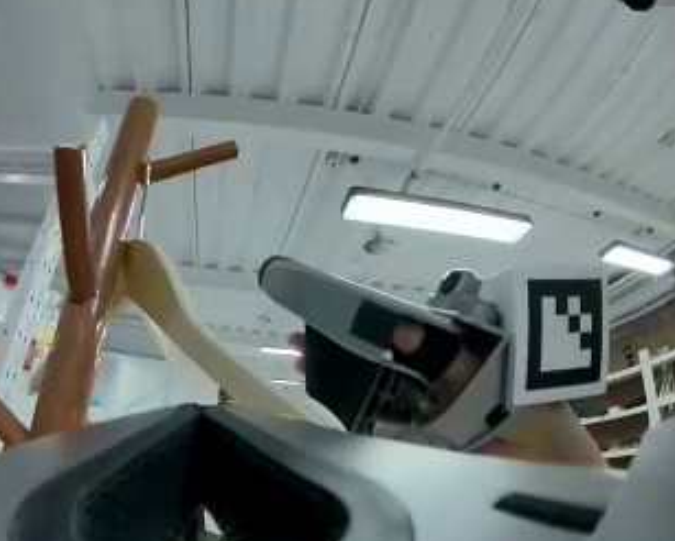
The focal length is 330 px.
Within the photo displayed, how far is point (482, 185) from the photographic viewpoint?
7.481ft

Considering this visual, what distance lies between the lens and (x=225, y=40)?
1.194 m

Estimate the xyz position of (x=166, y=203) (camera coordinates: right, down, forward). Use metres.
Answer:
(-1.195, -0.489, 2.116)

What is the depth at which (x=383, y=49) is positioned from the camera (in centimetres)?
137.5

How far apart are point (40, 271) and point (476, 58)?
1.845 m

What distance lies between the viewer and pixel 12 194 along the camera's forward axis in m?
0.466

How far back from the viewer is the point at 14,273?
82.3cm

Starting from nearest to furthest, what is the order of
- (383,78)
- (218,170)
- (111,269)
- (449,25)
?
(111,269) < (449,25) < (383,78) < (218,170)

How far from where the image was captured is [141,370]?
2068 millimetres

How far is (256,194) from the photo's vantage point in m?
2.150

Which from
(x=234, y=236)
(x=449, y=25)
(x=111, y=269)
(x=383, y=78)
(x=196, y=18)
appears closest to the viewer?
(x=111, y=269)

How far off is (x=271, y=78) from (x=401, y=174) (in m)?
1.026

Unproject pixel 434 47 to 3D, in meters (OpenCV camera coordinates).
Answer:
(0.495, -0.959, 1.388)

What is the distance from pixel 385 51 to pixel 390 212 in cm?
78.6

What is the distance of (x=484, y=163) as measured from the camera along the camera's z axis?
1824mm

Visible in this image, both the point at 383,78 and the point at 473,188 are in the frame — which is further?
the point at 473,188

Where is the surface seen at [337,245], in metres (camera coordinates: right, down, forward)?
(0.004, -0.208, 2.843)

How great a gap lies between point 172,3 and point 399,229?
7.099 ft

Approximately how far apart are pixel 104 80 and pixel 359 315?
176.0 centimetres

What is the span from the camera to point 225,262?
9.860 ft

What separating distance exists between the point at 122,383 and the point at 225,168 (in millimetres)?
1714

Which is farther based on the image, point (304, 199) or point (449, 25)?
point (304, 199)

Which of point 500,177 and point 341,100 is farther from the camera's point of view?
point 500,177
